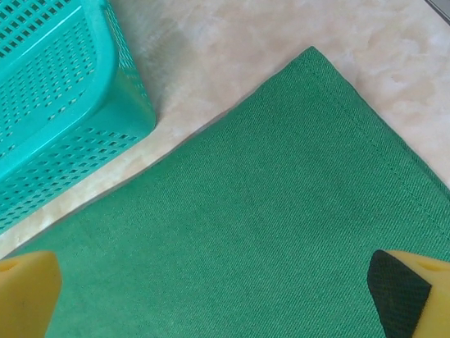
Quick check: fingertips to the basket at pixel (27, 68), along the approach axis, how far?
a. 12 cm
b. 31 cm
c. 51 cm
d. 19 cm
b
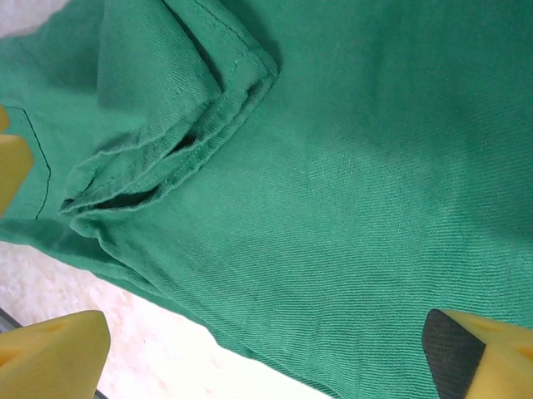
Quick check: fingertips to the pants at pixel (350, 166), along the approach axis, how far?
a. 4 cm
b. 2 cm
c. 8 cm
c
